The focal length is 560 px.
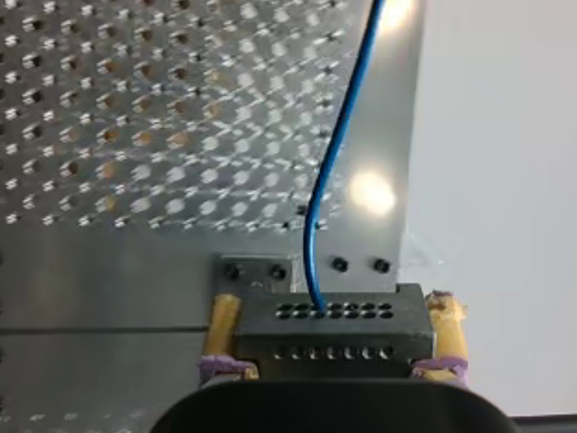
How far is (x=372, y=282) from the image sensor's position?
0.387 metres

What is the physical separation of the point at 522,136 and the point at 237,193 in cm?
21.4

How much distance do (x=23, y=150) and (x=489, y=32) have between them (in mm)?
314

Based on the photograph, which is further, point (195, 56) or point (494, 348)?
point (494, 348)

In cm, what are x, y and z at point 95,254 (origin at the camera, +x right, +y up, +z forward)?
(-11.9, -2.4, 35.5)

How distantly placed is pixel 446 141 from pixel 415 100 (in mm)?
40

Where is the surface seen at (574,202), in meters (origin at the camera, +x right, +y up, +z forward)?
(0.221, 0.011, 0.419)

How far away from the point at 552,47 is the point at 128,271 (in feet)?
1.095

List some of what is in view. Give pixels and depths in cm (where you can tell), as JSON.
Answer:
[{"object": "dark connector block", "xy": [331, 322]}, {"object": "perforated table", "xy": [74, 106], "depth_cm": 34.5}, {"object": "blue cable", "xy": [328, 173]}]

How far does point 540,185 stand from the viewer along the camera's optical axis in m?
0.412

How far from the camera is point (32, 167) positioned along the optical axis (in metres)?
0.347

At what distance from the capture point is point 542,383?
1.457 ft

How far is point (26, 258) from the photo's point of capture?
35.0cm

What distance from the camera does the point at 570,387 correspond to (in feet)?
1.477

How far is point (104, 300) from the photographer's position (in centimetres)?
36.0

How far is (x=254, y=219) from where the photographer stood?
36.9 cm
